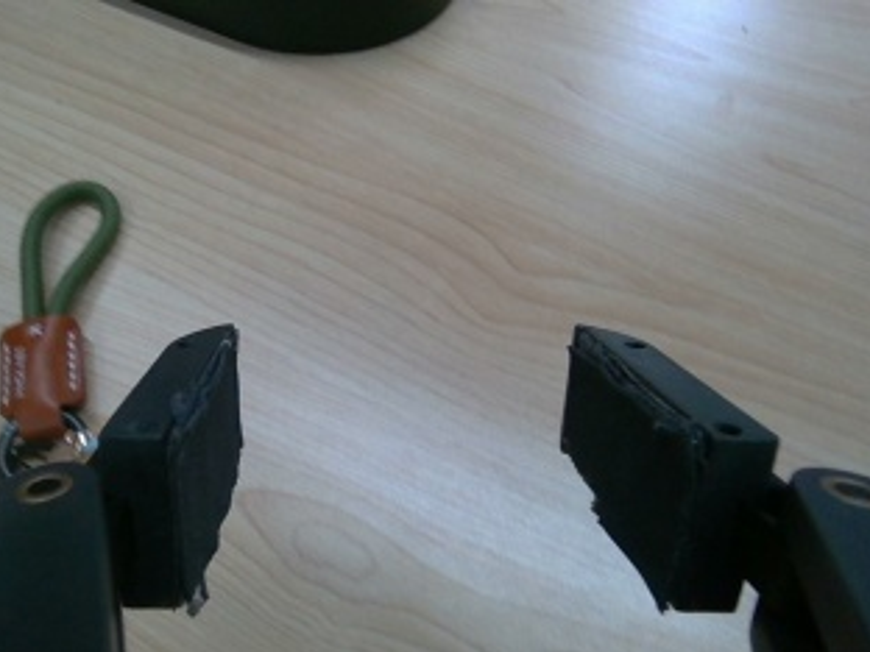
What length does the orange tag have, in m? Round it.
~0.04 m.

